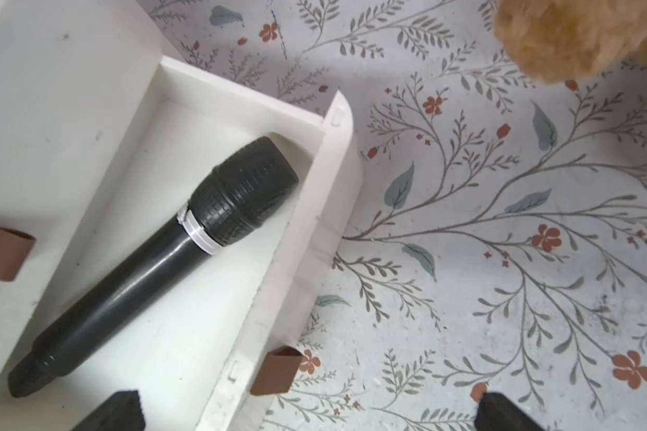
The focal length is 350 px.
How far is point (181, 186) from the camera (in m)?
0.27
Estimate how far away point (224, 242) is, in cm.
21.9
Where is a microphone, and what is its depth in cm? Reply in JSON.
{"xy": [245, 189], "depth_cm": 20.9}
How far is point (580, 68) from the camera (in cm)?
14.2
